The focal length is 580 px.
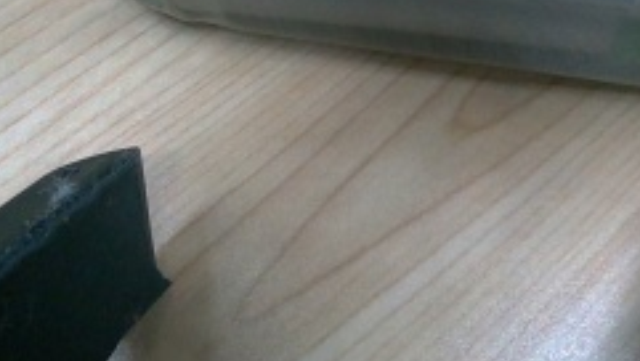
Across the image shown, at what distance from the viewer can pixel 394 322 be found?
95 mm

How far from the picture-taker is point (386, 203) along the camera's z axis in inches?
4.06

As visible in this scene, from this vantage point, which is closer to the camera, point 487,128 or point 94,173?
point 94,173

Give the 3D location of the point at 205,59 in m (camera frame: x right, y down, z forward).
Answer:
(-0.023, -0.024, 0.117)

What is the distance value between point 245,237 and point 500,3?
0.190ft

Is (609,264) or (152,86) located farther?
(152,86)

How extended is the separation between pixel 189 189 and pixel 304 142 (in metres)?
0.022

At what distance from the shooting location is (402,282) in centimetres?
9.8

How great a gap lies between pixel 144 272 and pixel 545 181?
0.227ft

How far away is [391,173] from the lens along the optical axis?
105mm

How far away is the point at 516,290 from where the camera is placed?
9.5 cm

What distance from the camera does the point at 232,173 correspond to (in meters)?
0.108

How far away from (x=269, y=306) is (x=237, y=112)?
3.7 cm

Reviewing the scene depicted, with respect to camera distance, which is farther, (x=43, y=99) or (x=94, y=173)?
(x=43, y=99)

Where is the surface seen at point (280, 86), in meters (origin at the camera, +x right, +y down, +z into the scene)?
(-0.008, -0.019, 0.114)

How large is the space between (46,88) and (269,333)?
6.5cm

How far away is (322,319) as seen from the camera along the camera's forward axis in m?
0.097

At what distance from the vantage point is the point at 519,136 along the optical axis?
0.347 ft

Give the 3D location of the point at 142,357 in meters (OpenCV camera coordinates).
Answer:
(-0.028, 0.028, 0.097)

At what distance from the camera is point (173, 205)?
10.6cm
